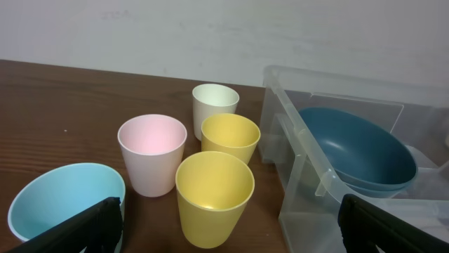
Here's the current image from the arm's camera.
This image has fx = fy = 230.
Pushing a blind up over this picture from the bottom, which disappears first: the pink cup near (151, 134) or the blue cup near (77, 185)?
the blue cup

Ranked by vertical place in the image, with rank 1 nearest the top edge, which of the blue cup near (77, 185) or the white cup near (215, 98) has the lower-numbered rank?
the white cup

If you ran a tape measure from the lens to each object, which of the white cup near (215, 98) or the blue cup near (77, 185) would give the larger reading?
the white cup

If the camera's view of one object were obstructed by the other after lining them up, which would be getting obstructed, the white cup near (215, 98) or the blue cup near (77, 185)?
the white cup

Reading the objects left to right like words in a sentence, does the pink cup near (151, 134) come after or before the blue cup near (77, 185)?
after

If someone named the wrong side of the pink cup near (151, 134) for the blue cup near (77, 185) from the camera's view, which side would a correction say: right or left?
left

